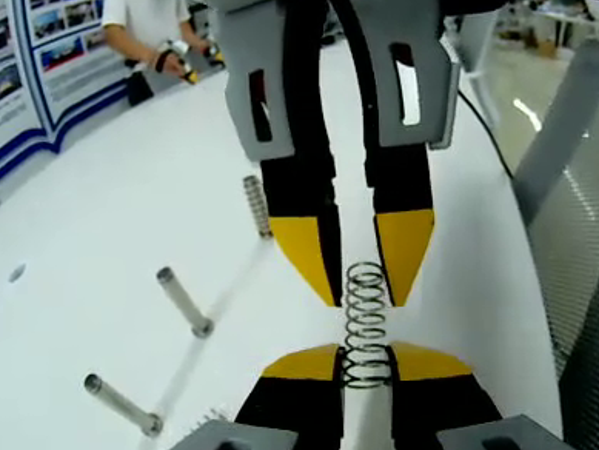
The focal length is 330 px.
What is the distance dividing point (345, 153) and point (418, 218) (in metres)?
0.296

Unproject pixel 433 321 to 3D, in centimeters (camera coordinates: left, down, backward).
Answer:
(-8.1, 6.2, -18.5)

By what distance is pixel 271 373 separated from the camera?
0.087 metres

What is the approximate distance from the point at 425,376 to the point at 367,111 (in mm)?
86

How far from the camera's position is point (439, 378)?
0.079 meters

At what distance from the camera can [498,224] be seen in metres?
0.232

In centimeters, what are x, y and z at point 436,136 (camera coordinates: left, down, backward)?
(-4.3, -2.8, -9.5)

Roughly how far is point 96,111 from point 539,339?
8.471 ft

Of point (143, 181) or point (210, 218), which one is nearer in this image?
point (210, 218)

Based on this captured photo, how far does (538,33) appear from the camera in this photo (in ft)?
10.008

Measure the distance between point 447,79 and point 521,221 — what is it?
0.662 ft

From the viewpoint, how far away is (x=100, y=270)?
1.003ft

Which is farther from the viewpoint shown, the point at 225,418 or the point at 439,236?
the point at 439,236

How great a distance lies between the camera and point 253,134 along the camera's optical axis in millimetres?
118

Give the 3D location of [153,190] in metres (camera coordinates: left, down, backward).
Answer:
(0.209, -0.043, -0.429)

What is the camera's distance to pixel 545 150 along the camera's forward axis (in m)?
0.226

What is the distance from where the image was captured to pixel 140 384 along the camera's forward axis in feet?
0.626

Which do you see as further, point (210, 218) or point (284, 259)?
point (210, 218)

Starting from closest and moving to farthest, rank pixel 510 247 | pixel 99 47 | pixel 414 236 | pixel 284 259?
pixel 414 236, pixel 510 247, pixel 284 259, pixel 99 47

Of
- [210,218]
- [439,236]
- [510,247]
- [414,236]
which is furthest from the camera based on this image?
[210,218]

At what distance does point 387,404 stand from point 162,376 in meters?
0.146

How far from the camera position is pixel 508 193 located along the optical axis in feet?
0.847

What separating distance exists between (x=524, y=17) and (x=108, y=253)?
5187 mm
